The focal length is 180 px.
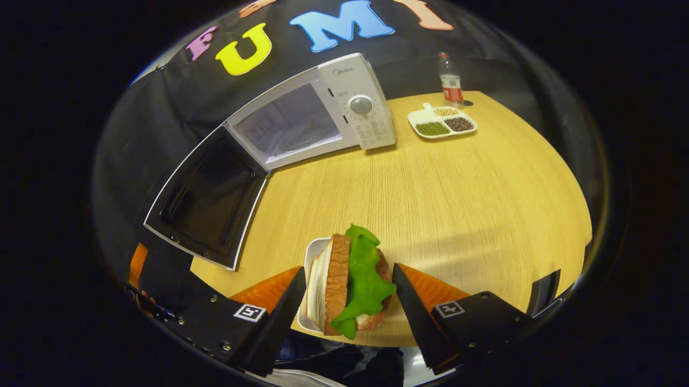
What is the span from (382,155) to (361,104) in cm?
13.9

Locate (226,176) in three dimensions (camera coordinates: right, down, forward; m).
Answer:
(-0.302, -0.061, 0.358)

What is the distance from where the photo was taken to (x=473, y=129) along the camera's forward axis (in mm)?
293

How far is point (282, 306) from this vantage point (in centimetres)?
8.0

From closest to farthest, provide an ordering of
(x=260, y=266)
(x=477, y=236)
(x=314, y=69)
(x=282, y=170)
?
(x=477, y=236), (x=314, y=69), (x=260, y=266), (x=282, y=170)

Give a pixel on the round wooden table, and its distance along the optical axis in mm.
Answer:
[457, 188], 245 mm

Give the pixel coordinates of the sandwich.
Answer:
(350, 282)

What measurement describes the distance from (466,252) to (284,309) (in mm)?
227

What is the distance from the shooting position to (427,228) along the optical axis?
0.229m

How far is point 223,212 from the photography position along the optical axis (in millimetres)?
339

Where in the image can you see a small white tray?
(311,258)

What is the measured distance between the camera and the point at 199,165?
27.7 centimetres

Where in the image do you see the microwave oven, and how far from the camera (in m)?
(317,115), 0.463 m

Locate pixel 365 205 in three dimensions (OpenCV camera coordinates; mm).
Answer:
(34, 16, 301)

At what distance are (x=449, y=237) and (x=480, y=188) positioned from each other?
0.116 meters

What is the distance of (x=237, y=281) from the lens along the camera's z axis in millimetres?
292

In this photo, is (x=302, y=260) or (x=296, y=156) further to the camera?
(x=296, y=156)

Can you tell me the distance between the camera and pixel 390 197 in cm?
29.0

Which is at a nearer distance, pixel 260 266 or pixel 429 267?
pixel 429 267

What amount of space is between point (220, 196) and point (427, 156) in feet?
1.575

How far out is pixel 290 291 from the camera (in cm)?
10.0
